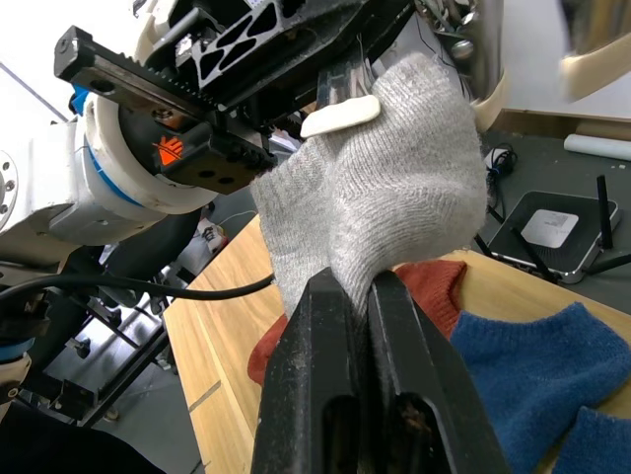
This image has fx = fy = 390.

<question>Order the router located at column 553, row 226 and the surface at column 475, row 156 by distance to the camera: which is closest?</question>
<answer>The surface at column 475, row 156</answer>
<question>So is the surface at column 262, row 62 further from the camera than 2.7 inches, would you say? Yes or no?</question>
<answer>Yes</answer>
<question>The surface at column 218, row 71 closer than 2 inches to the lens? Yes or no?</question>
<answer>No</answer>
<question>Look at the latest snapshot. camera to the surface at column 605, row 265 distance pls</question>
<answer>33.3 inches</answer>
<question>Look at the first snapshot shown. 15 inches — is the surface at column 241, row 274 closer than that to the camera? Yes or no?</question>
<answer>No</answer>
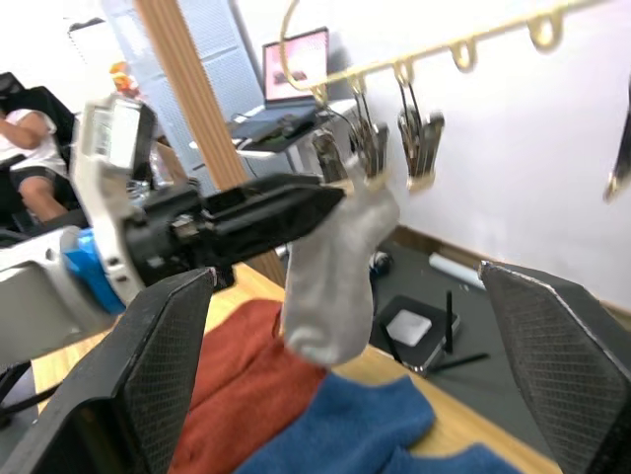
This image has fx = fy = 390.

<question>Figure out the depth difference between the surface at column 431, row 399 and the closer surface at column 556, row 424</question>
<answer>10.0 inches</answer>
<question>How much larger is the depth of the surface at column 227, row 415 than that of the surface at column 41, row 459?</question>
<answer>11.7 inches</answer>
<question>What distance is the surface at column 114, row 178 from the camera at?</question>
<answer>7.5 inches</answer>
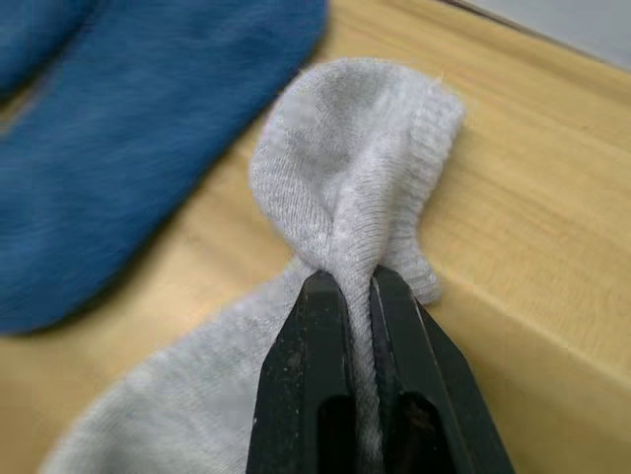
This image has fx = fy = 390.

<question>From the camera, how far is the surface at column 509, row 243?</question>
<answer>4.9 inches</answer>
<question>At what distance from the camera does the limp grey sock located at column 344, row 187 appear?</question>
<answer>4.0 inches</answer>
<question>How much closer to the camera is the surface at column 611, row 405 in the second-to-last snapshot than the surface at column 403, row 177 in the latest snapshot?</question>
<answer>1.8 inches</answer>
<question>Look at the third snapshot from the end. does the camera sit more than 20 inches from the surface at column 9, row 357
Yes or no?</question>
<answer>No</answer>
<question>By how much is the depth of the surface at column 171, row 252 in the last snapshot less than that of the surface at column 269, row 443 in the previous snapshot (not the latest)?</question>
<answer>7.1 inches</answer>
